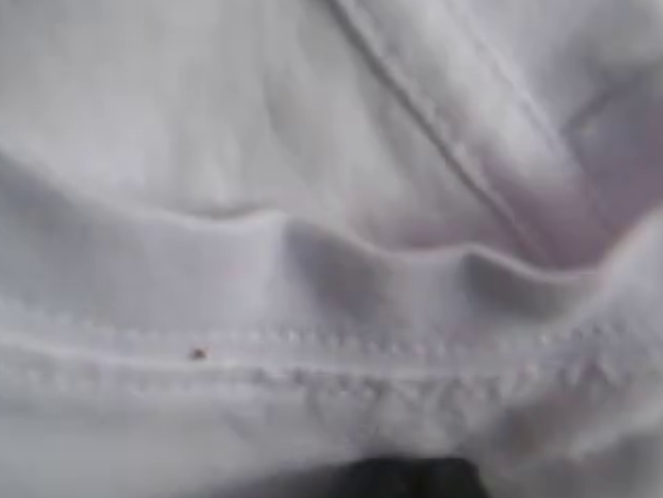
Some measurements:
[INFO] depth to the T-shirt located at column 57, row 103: 3.8 inches
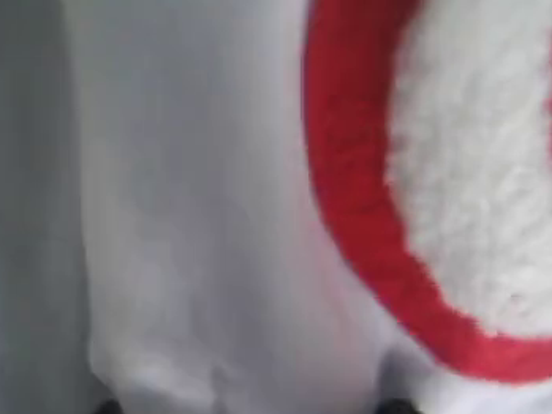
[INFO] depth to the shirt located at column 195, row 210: 4.1 inches
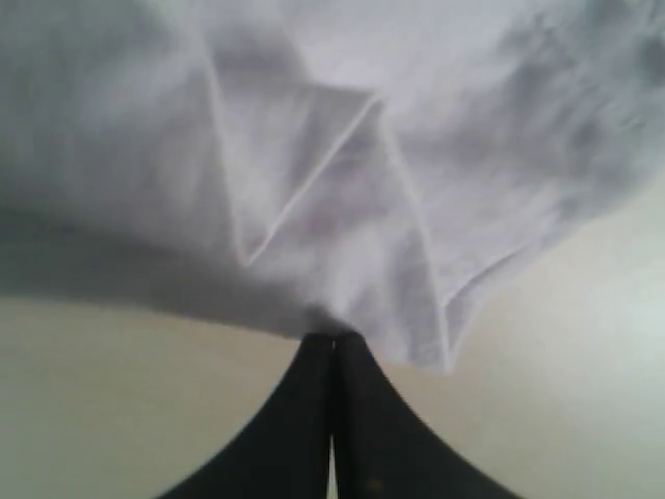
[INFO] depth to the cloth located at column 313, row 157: 4.7 inches
